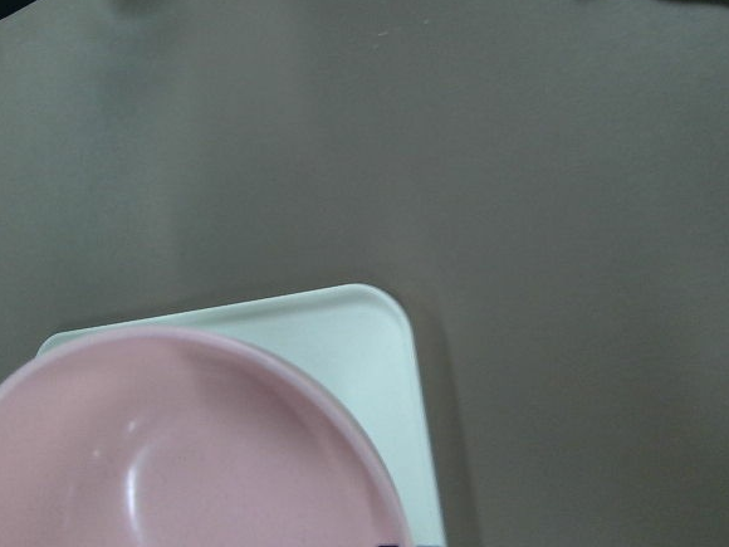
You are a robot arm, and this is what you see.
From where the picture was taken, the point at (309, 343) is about thirty-six centimetres away.
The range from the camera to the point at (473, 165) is thirty-three centimetres.
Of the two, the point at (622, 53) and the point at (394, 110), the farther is the point at (394, 110).
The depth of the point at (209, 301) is forty centimetres.
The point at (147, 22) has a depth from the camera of forty-three centimetres.
